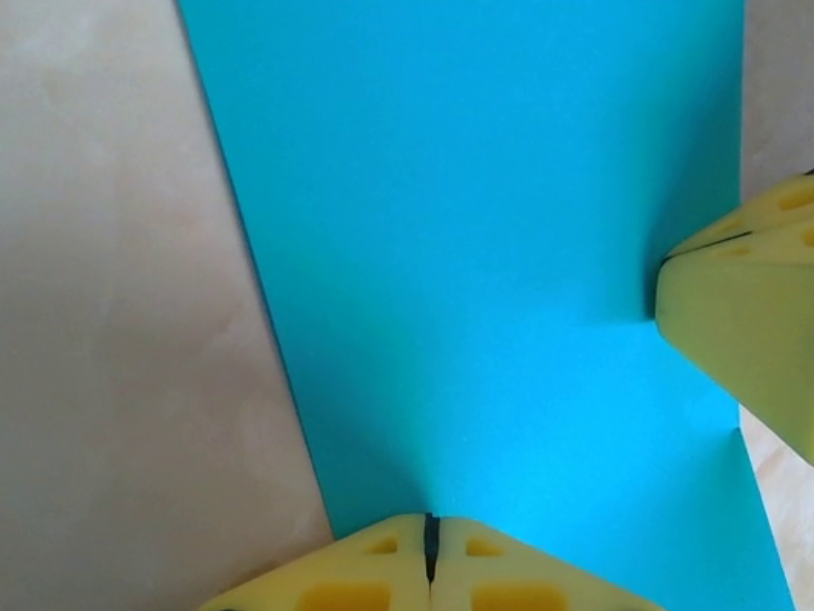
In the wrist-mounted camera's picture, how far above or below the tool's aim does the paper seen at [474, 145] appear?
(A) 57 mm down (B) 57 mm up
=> B
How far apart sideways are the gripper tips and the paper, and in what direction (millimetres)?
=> 6 mm to the right
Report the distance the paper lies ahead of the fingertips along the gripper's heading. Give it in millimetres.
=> 23 mm
